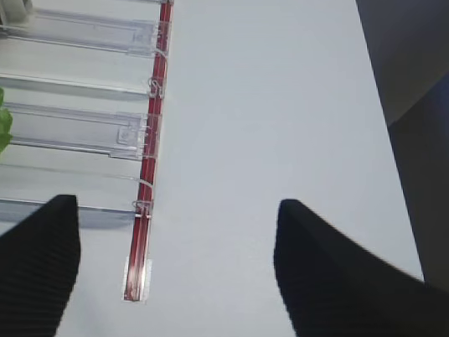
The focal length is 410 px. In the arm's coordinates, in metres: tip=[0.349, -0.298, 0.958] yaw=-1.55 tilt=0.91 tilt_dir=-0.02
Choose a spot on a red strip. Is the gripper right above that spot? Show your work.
Red strip: pixel (152, 163)
Where the gripper would land: (166, 302)
Error right in the picture: about -0.014 m
Error up in the picture: about 0.099 m
Picture right, in the arm's axes = (cos(yaw), sin(yaw)) = (cos(-1.55), sin(-1.55)) = (0.021, -1.000)
Picture up, in the arm's axes = (-sin(yaw), cos(yaw)) = (1.000, 0.021)
Move = error right * picture right + error up * picture up = -0.014 * (0.021, -1.000) + 0.099 * (1.000, 0.021) = (0.099, 0.016) m
Target = tip + move = (0.349, -0.298) + (0.099, 0.016) = (0.448, -0.282) m
Length of the move = sqrt(0.099^2 + 0.016^2) = 0.100 m
Lined up (within 0.02 m)? 0.100 >= 0.02, so no
